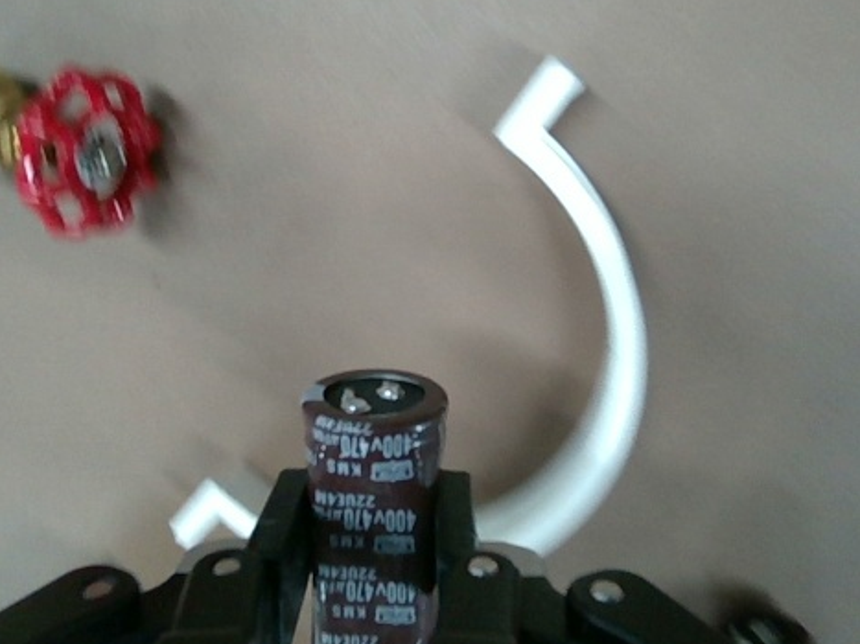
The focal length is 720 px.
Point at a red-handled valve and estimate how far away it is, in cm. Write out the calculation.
Pixel: (89, 138)
Edge pixels: (84, 237), (90, 73)
Size in pixels = sqrt((90 - 84)^2 + (237 - 73)^2) = 164 px
Physical size: about 4.8 cm
Distance from the camera = focal length * physical size / size in pixels = 720 * 4.8 / 164 = 21.1 cm
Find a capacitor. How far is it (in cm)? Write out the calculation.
Pixel: (371, 420)
Edge pixels: (315, 530), (433, 530)
Size in pixels = 433 - 315 = 118 px
Physical size: about 2.3 cm
Distance from the camera = focal length * physical size / size in pixels = 720 * 2.3 / 118 = 14.0 cm
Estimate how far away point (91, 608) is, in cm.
10.5
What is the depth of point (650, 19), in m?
0.199
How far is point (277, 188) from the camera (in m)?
0.232
